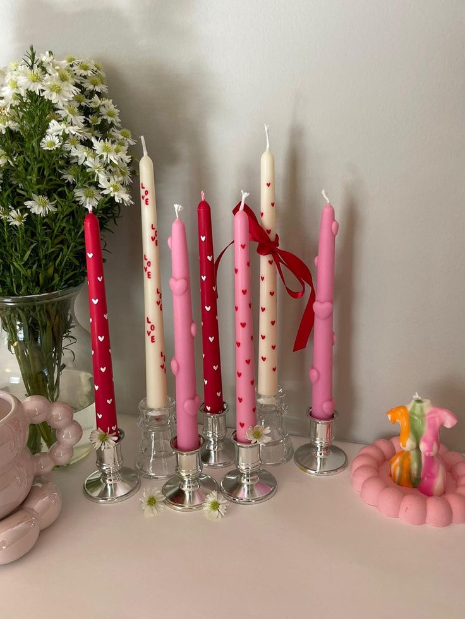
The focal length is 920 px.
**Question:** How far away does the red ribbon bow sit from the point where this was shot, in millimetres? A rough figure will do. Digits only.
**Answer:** 979

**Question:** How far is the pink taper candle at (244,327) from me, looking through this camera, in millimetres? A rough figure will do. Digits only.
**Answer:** 936

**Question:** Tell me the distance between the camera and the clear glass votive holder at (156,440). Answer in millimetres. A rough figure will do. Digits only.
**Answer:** 1029

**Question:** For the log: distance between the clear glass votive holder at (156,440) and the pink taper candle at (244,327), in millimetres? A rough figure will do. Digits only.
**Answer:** 186

